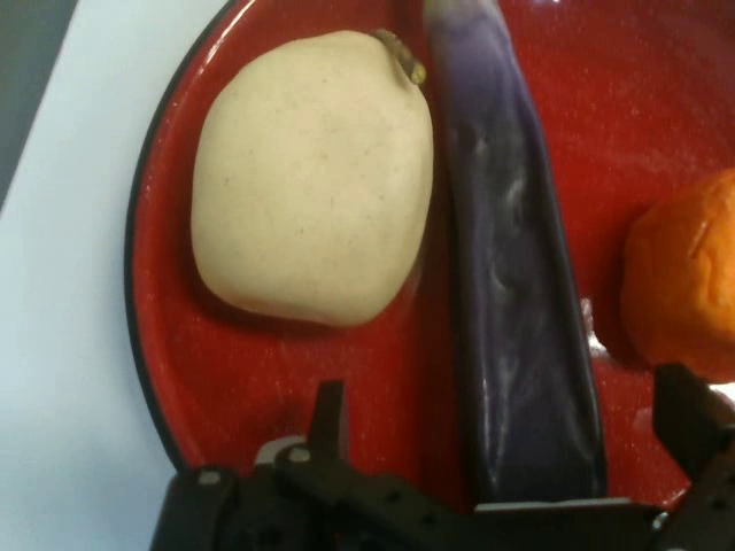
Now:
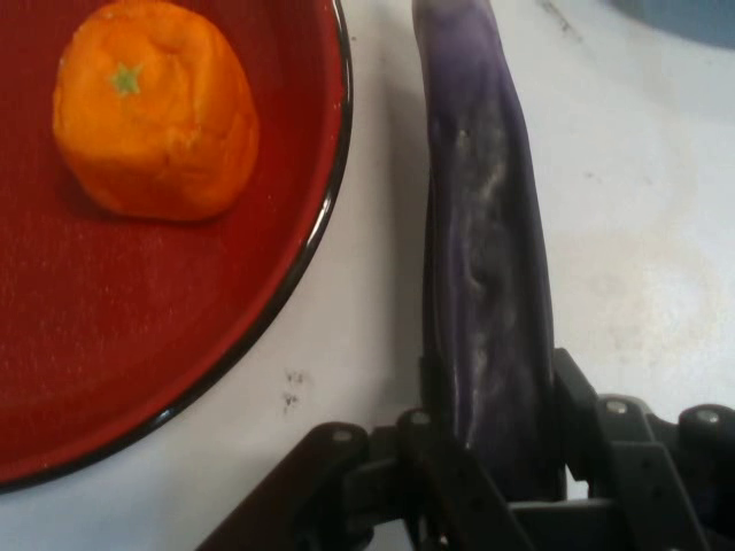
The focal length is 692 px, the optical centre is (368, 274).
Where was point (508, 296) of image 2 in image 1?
moved
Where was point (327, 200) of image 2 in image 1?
out of view
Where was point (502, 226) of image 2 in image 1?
moved
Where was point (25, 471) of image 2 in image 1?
out of view
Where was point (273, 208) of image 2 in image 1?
out of view
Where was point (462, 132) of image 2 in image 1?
moved
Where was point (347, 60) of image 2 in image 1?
out of view
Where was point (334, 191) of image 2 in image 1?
out of view
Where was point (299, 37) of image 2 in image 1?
out of view
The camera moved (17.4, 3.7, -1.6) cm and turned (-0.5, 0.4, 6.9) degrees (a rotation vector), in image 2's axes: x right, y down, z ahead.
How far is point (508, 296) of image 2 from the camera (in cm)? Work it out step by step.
Match in image 1: it moved, so can't triangulate
Depth ≈ 16.6 cm
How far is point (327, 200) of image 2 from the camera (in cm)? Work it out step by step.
Match in image 1: out of view, so can't triangulate
Depth ≈ 20.5 cm
